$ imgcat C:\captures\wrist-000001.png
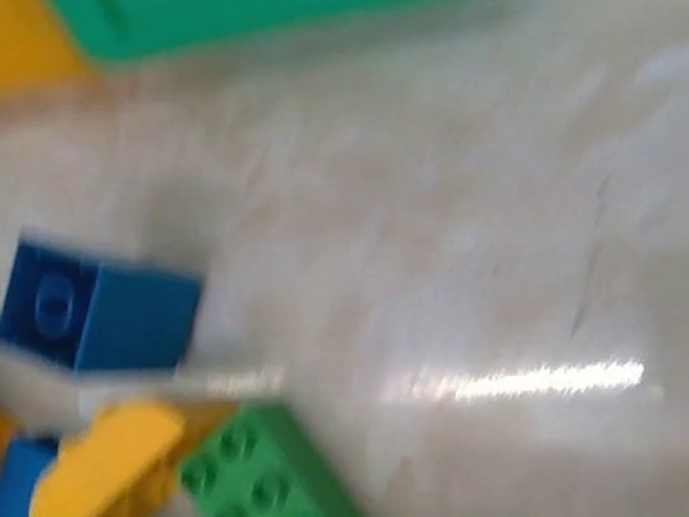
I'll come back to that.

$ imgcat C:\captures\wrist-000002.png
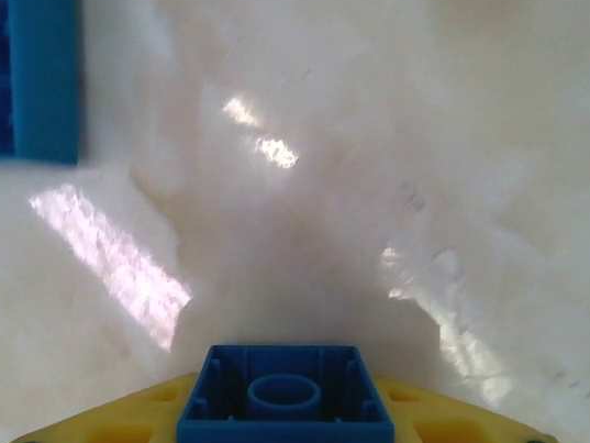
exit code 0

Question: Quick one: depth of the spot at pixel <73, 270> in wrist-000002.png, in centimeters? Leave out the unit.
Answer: 9.9

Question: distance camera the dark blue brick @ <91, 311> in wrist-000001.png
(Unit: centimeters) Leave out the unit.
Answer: 18.9

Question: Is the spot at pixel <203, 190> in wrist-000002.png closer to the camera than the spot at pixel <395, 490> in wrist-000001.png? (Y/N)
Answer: Y

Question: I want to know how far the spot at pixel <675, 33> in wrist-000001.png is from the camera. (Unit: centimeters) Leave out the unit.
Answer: 17.2

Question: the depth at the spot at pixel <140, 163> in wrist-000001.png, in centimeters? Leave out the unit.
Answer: 24.4

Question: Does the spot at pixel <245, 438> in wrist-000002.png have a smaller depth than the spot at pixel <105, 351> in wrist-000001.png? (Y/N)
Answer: Y

